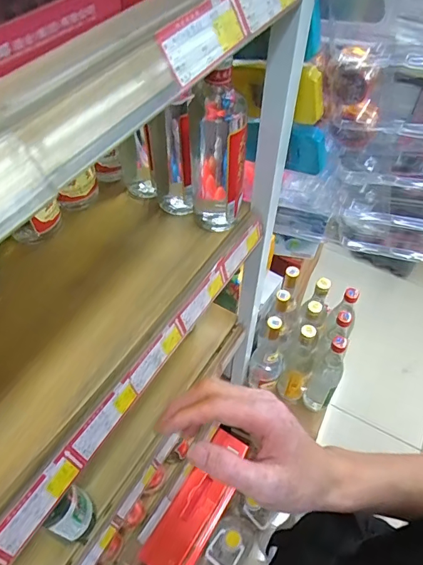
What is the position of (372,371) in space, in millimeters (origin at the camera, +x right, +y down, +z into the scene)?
(697, 387, 1852)

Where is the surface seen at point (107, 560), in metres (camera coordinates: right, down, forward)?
(-0.199, 0.531, 0.816)

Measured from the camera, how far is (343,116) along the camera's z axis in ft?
1.659

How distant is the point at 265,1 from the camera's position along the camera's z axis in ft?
1.100

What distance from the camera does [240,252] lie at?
0.584 m

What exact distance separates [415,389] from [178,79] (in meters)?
1.929

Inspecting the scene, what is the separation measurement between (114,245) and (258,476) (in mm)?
344

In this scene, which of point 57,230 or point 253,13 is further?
point 57,230

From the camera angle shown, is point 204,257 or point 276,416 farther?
point 204,257

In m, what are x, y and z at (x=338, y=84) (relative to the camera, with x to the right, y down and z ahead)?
(0.139, -0.217, 0.469)

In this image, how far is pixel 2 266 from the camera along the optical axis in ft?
1.755

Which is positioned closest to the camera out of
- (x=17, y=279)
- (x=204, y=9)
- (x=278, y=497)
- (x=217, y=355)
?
(x=204, y=9)

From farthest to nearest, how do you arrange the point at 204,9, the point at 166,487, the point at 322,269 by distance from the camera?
the point at 322,269 > the point at 166,487 > the point at 204,9

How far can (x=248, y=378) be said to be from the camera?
3.518 feet

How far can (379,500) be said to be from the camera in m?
0.363

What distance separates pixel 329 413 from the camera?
168.4 centimetres

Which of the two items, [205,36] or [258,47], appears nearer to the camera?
[205,36]

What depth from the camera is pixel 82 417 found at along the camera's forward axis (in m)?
0.421

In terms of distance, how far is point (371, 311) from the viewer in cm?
184.0

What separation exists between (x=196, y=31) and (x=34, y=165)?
0.154 metres

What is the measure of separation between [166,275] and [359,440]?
1.435 metres

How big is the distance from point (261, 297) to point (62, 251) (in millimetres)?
623

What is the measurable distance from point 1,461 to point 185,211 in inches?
14.51
